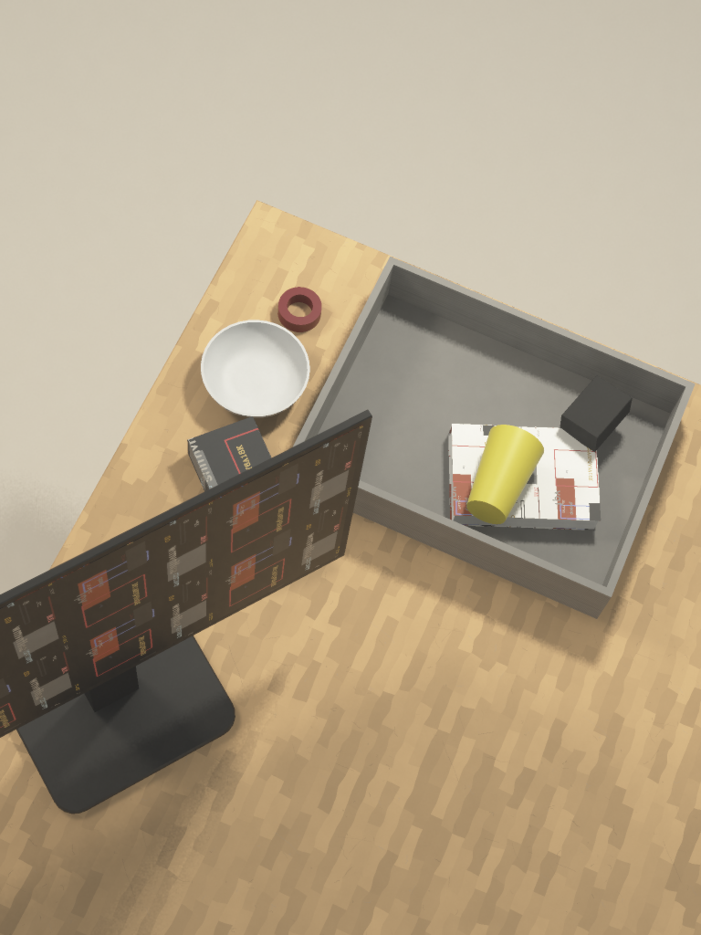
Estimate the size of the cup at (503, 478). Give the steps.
Real size ≈ 11.4 cm
Edge pixels: (489, 522), (521, 428)
Size in the image = sqrt((521 - 489)^2 + (522 - 428)^2) = 99 px
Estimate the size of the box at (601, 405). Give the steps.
Real size ≈ 7.9 cm
Edge pixels: (574, 437), (617, 388)
Size in the image = sqrt((617 - 574)^2 + (437 - 388)^2) = 65 px
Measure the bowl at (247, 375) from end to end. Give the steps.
Real size ≈ 12.7 cm
Edge pixels: (219, 404), (291, 332)
Size in the image = sqrt((291 - 219)^2 + (404 - 332)^2) = 102 px
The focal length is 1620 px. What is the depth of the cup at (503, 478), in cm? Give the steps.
Distance = focal length * real size / size in the image = 1620 * 11.4 / 99 = 186.5 cm
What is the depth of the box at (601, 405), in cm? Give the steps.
Distance = focal length * real size / size in the image = 1620 * 7.9 / 65 = 196.9 cm
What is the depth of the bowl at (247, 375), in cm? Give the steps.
Distance = focal length * real size / size in the image = 1620 * 12.7 / 102 = 201.7 cm
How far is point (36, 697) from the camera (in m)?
1.606
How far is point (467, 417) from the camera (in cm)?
198.5
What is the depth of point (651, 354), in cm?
298.9
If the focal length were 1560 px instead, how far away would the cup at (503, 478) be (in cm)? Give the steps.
Distance = focal length * real size / size in the image = 1560 * 11.4 / 99 = 179.6 cm
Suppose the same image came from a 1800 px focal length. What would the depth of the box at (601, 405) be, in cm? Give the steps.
Distance = focal length * real size / size in the image = 1800 * 7.9 / 65 = 218.8 cm
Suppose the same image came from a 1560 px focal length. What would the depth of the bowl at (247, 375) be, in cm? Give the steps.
Distance = focal length * real size / size in the image = 1560 * 12.7 / 102 = 194.2 cm
